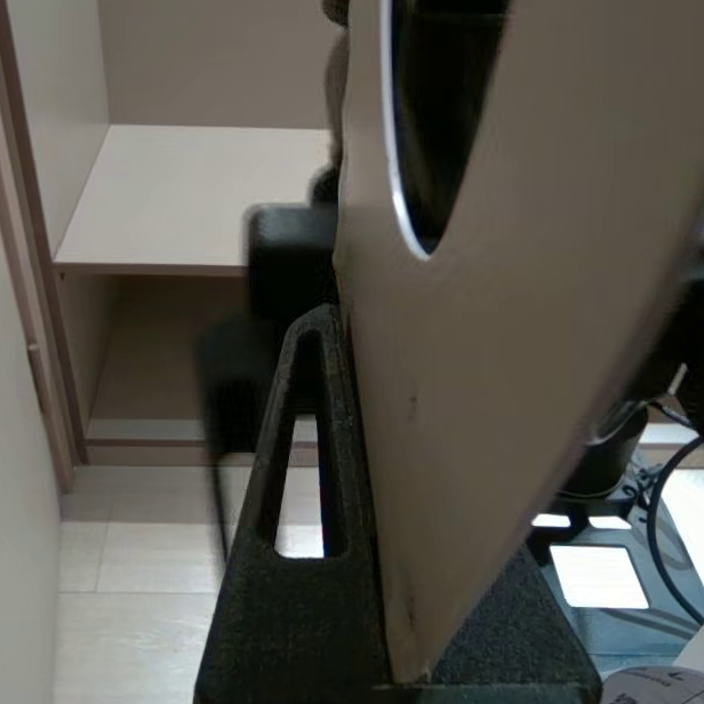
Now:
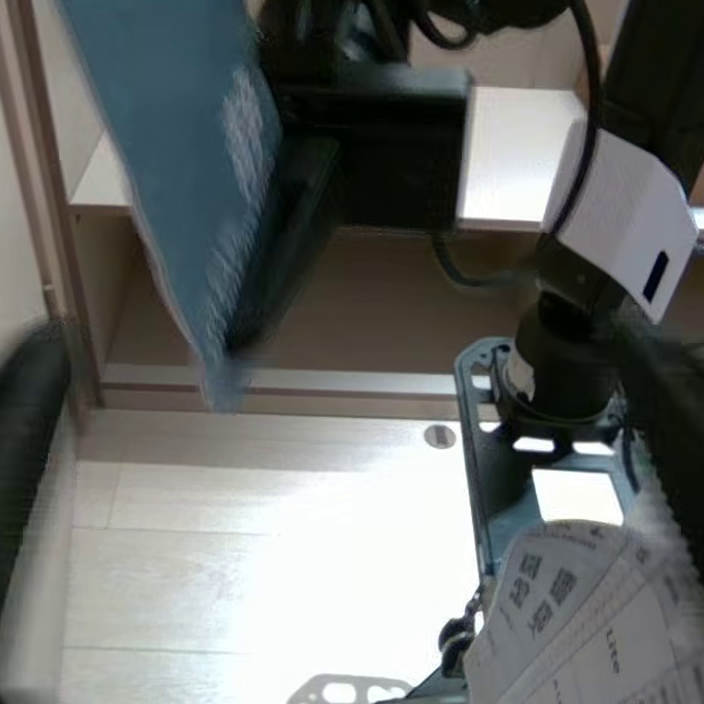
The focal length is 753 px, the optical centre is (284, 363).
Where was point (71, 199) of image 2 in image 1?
[55, 256]
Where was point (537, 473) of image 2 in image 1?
[555, 550]
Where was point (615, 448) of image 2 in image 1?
[632, 522]
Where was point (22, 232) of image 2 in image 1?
[5, 292]
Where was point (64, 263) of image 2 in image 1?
[48, 320]
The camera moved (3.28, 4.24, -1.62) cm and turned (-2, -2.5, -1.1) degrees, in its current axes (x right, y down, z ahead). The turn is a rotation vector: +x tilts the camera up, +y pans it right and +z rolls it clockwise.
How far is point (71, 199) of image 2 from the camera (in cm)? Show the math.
Match in image 1: (55, 256)
Lens distortion: small
Without the rotation = (55, 256) rotated by (2, 2.5, 1.1) degrees = (92, 226)
Shift in y = 226 - 199 = 27 px
Pixels from centre = 226 - 363 = -137 px
Depth = (focal length * move down - pixels from centre * move ahead) / shift = (753 * 4.24 - (-137) * (-1.62)) / 27 = (3192.72 - 221.94) / 27 = 2970.78 / 27 = 110.0 cm
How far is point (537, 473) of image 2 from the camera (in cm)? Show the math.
Match in image 1: (555, 550)
Lens distortion: small
Without the rotation = (555, 550) rotated by (2, 2.5, 1.1) degrees = (587, 531)
Shift in y = 531 - 473 = 58 px
Pixels from centre = 531 - 363 = 168 px
Depth = (focal length * move down - pixels from centre * move ahead) / shift = (753 * 4.24 - 168 * (-1.62)) / 58 = (3192.72 - (-272.16)) / 58 = 3464.88 / 58 = 59.7 cm
